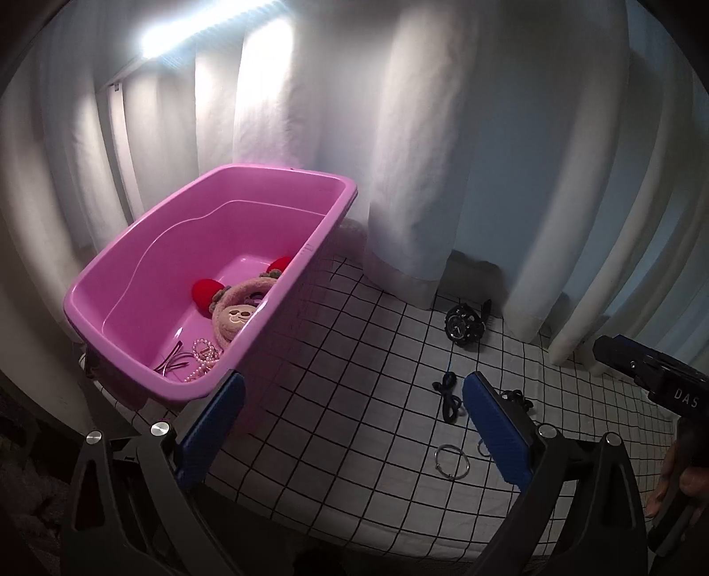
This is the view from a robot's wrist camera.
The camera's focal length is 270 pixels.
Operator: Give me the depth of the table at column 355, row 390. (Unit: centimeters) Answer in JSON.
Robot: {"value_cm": 34.9}
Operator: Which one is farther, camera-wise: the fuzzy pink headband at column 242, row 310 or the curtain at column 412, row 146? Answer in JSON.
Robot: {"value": "fuzzy pink headband"}
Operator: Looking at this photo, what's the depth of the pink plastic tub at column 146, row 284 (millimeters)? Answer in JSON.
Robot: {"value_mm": 294}
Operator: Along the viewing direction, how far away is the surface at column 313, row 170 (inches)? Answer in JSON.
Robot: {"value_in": 16.3}
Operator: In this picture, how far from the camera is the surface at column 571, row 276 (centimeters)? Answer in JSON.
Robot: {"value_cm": 38.3}
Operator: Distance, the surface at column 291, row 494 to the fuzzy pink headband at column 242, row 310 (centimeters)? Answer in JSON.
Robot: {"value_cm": 25.0}
